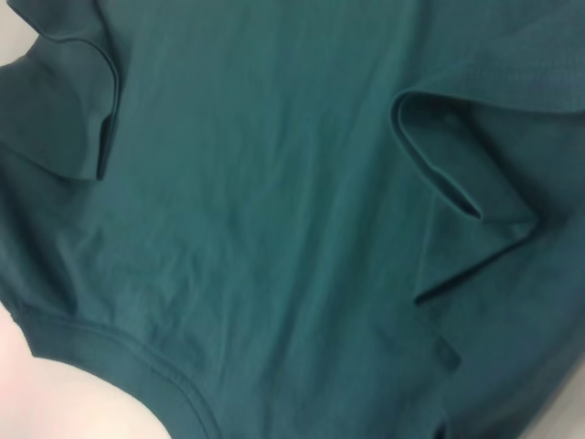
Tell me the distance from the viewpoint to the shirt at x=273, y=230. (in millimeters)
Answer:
roughly 281 millimeters
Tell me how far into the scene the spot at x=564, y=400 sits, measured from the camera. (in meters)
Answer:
roughly 0.193 meters
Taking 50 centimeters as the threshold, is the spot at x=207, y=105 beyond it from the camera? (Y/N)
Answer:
N
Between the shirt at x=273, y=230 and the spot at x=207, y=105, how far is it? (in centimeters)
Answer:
roughly 10.0 centimeters
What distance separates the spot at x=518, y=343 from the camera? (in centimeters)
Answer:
roughly 20.3 centimeters
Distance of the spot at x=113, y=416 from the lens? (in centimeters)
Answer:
roughly 32.0 centimeters
